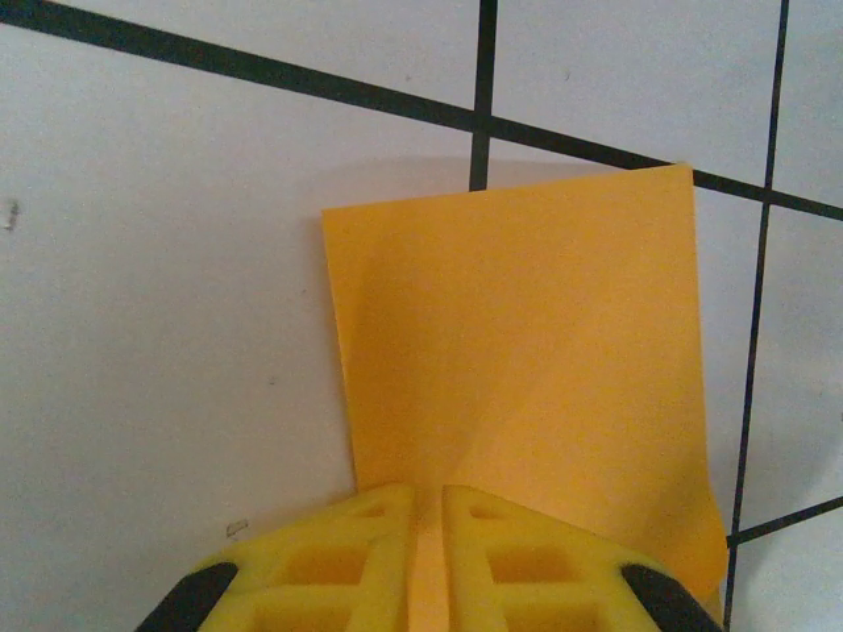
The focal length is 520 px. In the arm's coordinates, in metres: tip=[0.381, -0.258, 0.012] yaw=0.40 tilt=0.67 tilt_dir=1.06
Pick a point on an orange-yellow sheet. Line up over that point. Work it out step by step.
Orange-yellow sheet: at (519, 323)
Going straight down, the gripper lands at: (422, 506)
Gap right in the picture ≈ 0.021 m
Gap up in the picture ≈ 0.032 m
Picture right, in the arm's axes = (cos(yaw), sin(yaw)) = (cos(0.40), sin(0.40)) = (0.921, 0.389)
Picture up, in the arm's axes = (-sin(yaw), cos(yaw)) = (-0.389, 0.921)
Move = gap right × picture right + gap up × picture up = 0.021 × (0.921, 0.389) + 0.032 × (-0.389, 0.921) = (0.007, 0.038) m
Target = tip + move = (0.381, -0.258) + (0.007, 0.038) = (0.388, -0.220) m
Distance to move = √(0.007² + 0.038²) = 0.039 m
Lined up already (within 0.02 m)? 0.039 ≥ 0.02, so no
